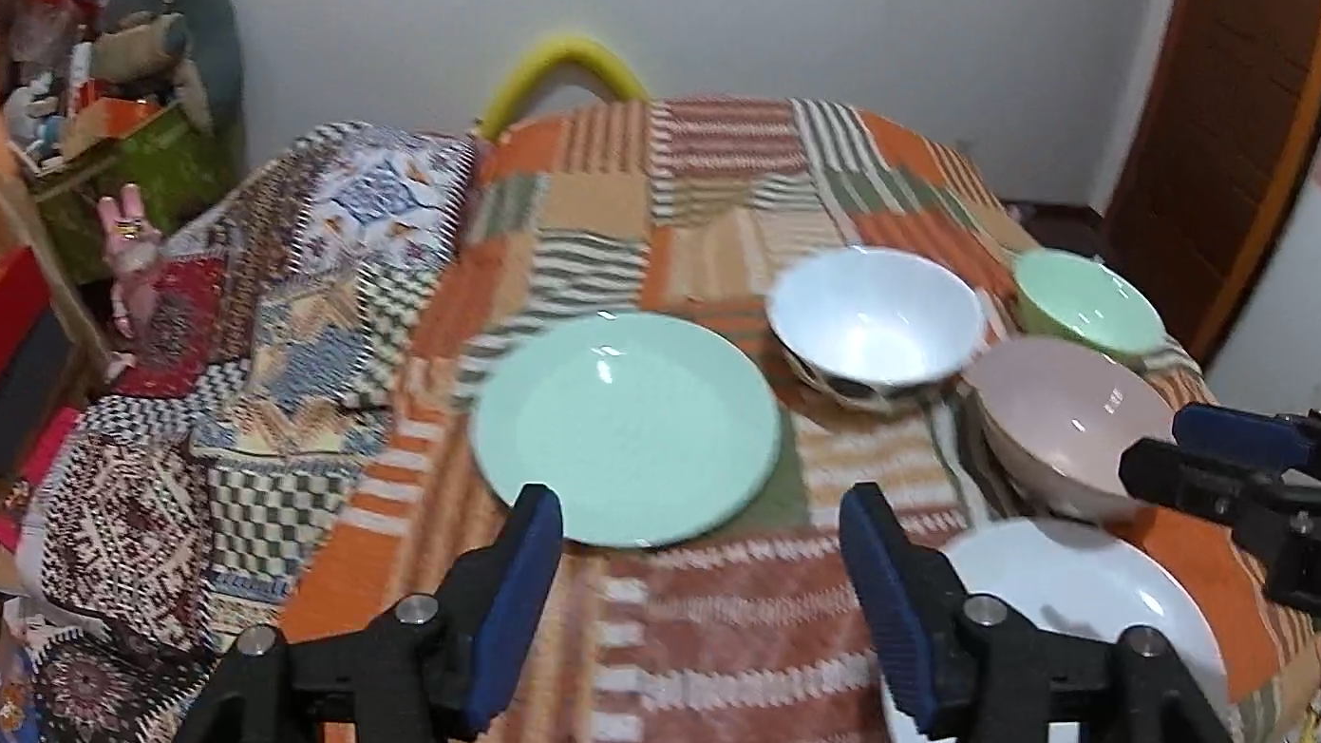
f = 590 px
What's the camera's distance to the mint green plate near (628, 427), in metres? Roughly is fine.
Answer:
It's about 0.36 m away.
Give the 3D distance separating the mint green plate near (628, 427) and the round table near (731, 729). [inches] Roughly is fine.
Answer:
Close to 8 in.
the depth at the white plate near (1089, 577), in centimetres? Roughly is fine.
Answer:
I'd estimate 25 cm.
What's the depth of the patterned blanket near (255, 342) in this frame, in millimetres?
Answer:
Looks like 514 mm.
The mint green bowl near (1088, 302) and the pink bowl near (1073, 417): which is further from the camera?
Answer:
The mint green bowl is farther.
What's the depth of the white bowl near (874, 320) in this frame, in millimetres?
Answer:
424 mm from the camera.
